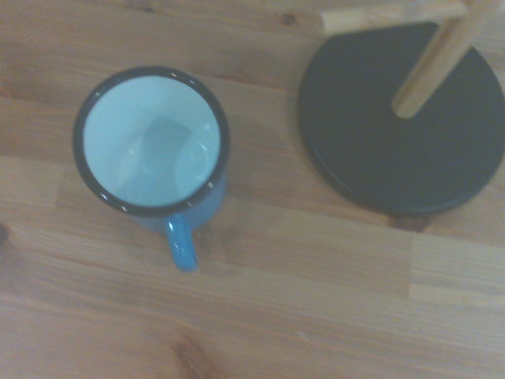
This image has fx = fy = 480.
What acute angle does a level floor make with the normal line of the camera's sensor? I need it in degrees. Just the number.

75

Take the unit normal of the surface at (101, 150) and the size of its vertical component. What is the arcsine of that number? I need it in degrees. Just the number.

5

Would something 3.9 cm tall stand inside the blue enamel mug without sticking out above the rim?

Yes

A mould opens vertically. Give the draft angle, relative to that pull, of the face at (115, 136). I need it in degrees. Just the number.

4

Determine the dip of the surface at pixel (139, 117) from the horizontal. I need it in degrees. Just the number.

83

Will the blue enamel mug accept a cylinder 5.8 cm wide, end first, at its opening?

Yes

